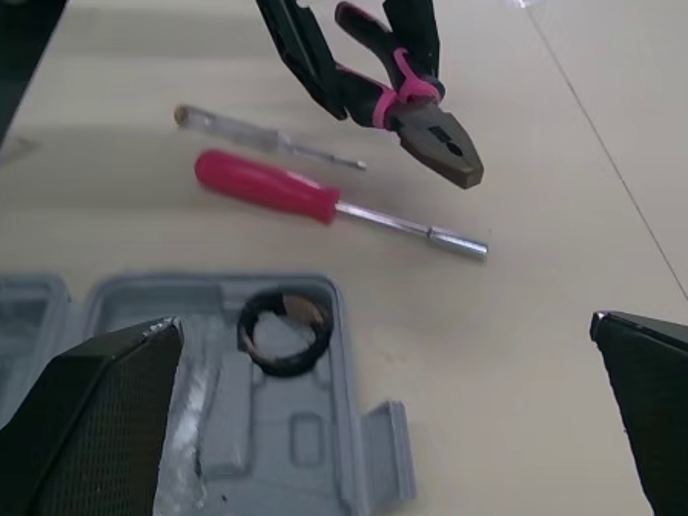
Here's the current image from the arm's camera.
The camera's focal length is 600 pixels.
Is the surface at 624,221 less than 600 millimeters away from where the picture was taken? Reply YES or NO. Answer: YES
Is the surface at 418,366 less than 700 millimeters away from where the picture was taken? Reply YES or NO. Answer: YES
Is the surface at 306,439 less than 490 millimeters away from where the picture was taken? Reply YES or NO. Answer: YES
Is the surface at 57,108 less than 300 millimeters away from where the picture was taken? Reply YES or NO. Answer: NO
Is the surface at 412,366 less than 740 millimeters away from where the picture was taken? Reply YES or NO. Answer: YES
Is the surface at 412,409 less than 200 millimeters away from where the picture was taken? Reply YES or NO. Answer: NO
Depth reading at the surface at 529,23? Answer: roughly 579 millimeters
